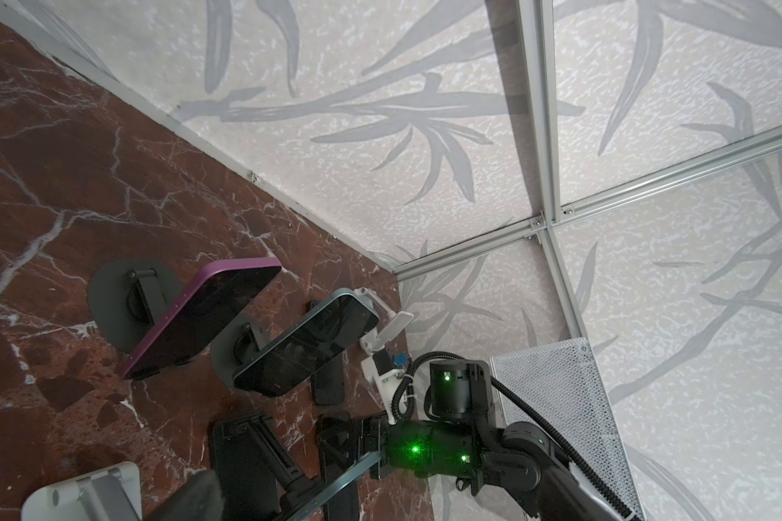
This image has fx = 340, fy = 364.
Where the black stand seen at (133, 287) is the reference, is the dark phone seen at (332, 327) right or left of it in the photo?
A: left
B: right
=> B
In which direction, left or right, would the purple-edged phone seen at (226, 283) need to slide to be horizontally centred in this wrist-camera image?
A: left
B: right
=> B
